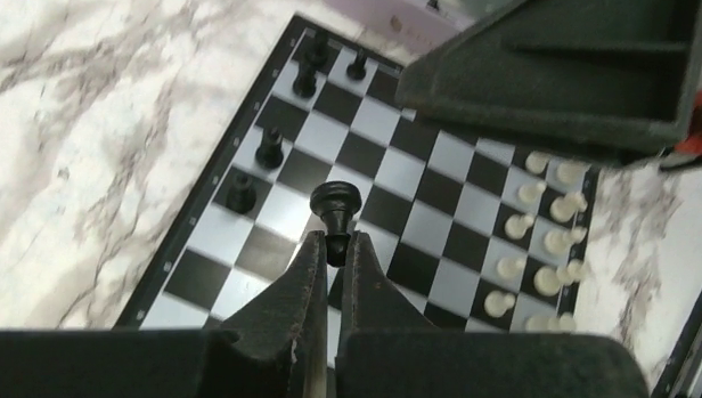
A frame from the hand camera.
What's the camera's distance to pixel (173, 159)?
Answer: about 34.9 centimetres
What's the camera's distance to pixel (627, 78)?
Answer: about 13.8 centimetres
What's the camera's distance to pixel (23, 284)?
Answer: about 30.5 centimetres
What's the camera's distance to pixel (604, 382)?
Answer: about 3.2 centimetres
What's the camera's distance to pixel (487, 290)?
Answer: about 35.1 centimetres
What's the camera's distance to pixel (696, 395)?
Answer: about 37.9 centimetres
